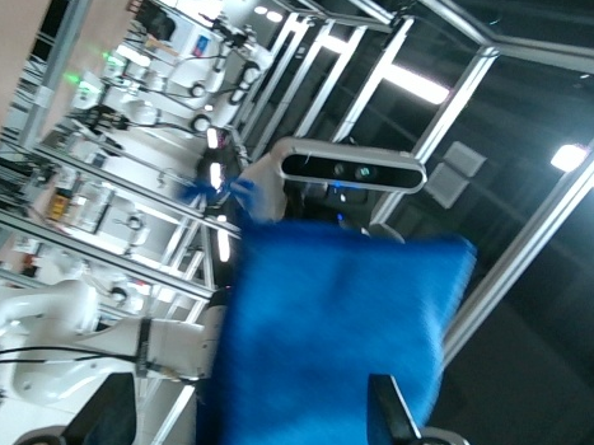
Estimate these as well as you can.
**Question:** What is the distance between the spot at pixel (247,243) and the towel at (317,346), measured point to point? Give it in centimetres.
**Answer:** 4.7 cm

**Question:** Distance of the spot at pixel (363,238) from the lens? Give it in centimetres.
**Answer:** 19.8 cm

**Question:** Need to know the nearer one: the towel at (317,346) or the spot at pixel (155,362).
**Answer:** The towel at (317,346)

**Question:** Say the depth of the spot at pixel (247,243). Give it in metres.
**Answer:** 0.183 m

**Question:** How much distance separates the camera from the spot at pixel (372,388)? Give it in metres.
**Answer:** 0.145 m

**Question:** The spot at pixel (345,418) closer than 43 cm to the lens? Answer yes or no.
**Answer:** Yes

